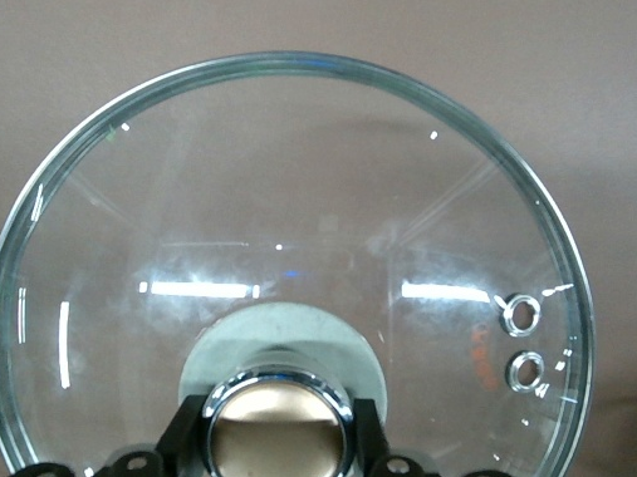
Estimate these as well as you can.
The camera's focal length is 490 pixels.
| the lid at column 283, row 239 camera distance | 10.2 inches |
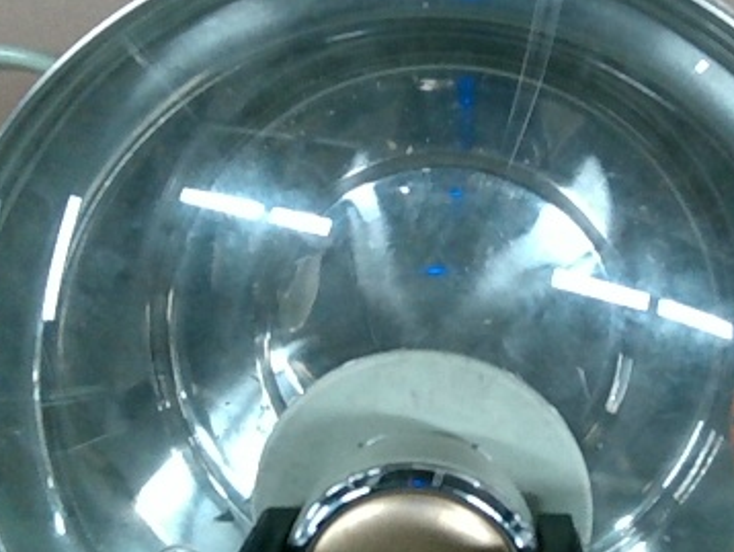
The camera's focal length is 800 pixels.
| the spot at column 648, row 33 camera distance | 6.5 inches |
